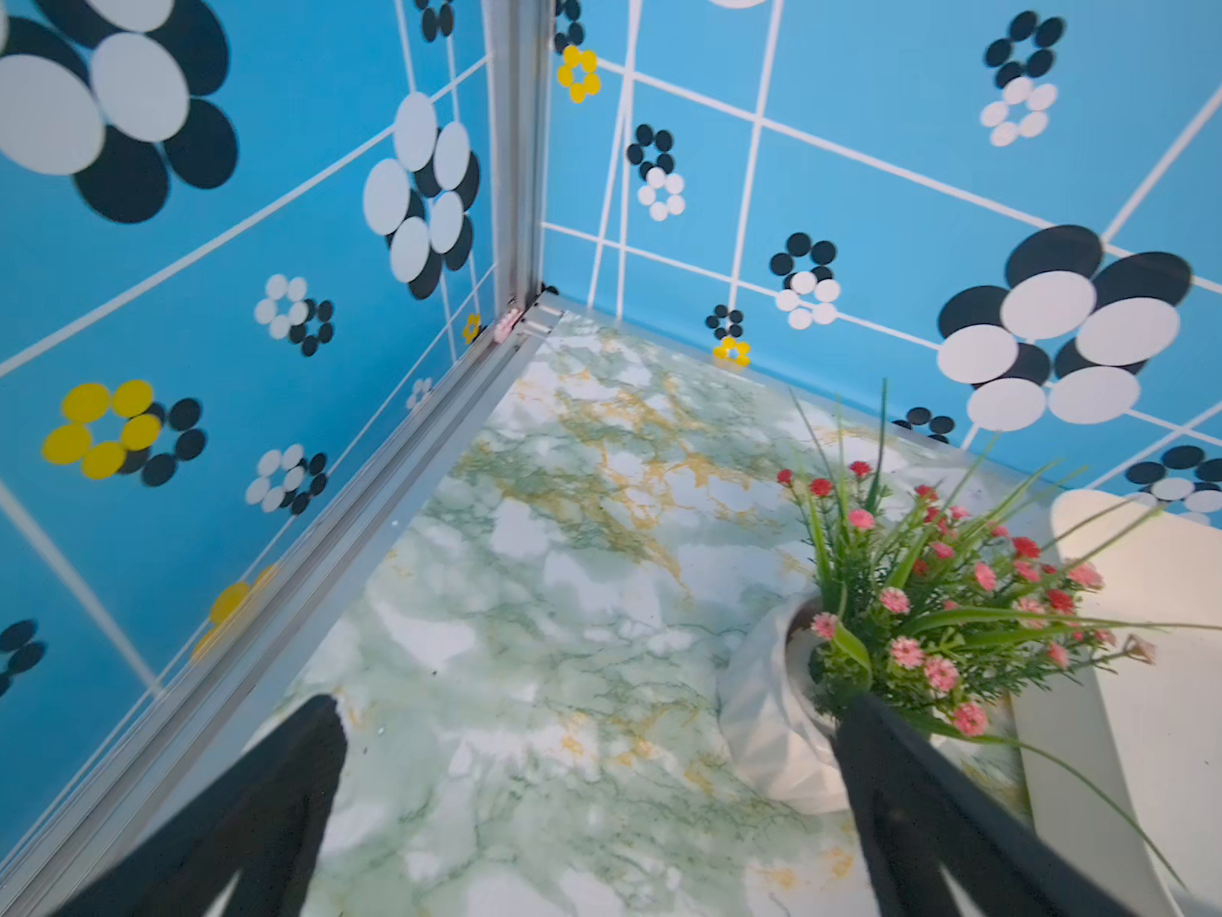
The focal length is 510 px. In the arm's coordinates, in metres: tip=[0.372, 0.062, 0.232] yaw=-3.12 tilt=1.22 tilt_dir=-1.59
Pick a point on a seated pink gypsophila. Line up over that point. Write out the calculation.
Seated pink gypsophila: at (890, 597)
Spot straight below the gripper: (524, 858)
Error right in the image ≈ 0.125 m
Error up in the image ≈ 0.061 m
Image right, in the arm's axes = (cos(yaw), sin(yaw)) = (cos(-3.12), sin(-3.12)) = (-1.000, -0.022)
Image up, in the arm's axes = (-sin(yaw), cos(yaw)) = (0.022, -1.000)
Move = error right * image right + error up * image up = 0.125 * (-1.000, -0.022) + 0.061 * (0.022, -1.000) = (-0.124, -0.064) m
Goal = tip + move = (0.372, 0.062) + (-0.124, -0.064) = (0.248, -0.002) m
Distance to move = sqrt((-0.124)^2 + (-0.064)^2) = 0.140 m
Lined up before moving (within 0.02 m)? 0.140 >= 0.02, so no
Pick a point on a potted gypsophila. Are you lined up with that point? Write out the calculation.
Potted gypsophila: at (935, 619)
Spot straight below the gripper: (524, 858)
Error right in the image ≈ 0.144 m
Error up in the image ≈ 0.057 m
Image right, in the arm's axes = (cos(yaw), sin(yaw)) = (cos(-3.12), sin(-3.12)) = (-1.000, -0.022)
Image up, in the arm's axes = (-sin(yaw), cos(yaw)) = (0.022, -1.000)
Move = error right * image right + error up * image up = 0.144 * (-1.000, -0.022) + 0.057 * (0.022, -1.000) = (-0.143, -0.060) m
Goal = tip + move = (0.372, 0.062) + (-0.143, -0.060) = (0.229, 0.002) m
Distance to move = sqrt((-0.143)^2 + (-0.060)^2) = 0.155 m
Lined up (within 0.02 m)? 0.155 >= 0.02, so no
